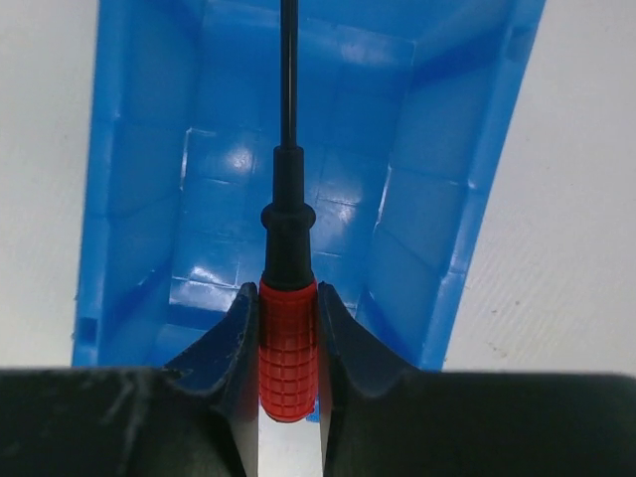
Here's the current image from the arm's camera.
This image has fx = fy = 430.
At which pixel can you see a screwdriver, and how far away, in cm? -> <287, 343>, 13.3 cm
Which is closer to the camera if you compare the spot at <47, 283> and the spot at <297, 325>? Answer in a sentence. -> From the camera's viewpoint, the closer of the spot at <47, 283> and the spot at <297, 325> is the spot at <297, 325>.
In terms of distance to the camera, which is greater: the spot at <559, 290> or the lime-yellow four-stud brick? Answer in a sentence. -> There isn't a lime-yellow four-stud brick in this view.
